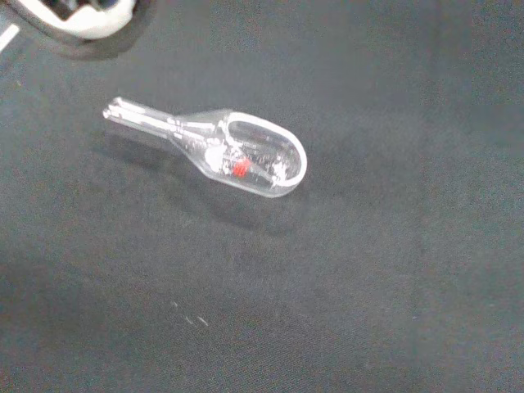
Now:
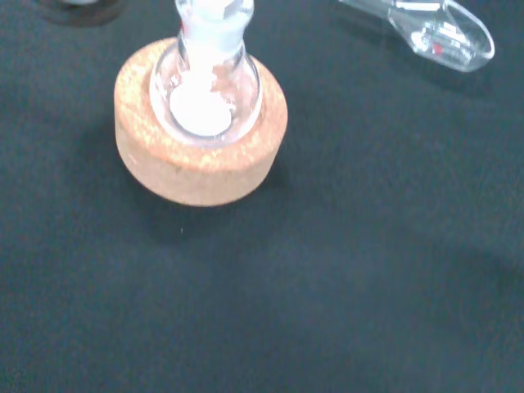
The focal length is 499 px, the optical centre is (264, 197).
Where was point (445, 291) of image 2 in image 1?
out of view
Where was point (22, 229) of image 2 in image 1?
out of view
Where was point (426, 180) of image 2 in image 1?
[170, 377]
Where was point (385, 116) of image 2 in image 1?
[136, 279]
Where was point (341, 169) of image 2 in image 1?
[42, 373]
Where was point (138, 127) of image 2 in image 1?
out of view
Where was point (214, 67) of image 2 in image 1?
out of view
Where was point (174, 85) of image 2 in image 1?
out of view
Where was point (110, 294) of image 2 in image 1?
out of view
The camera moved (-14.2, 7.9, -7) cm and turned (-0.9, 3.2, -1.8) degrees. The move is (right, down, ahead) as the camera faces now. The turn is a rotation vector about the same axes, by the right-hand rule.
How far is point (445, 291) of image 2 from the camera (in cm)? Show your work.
Same point in image 1: out of view, so can't triangulate
Estimated depth ≈ 24.3 cm
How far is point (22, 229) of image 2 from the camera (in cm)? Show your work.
Same point in image 1: out of view, so can't triangulate
Estimated depth ≈ 20.7 cm
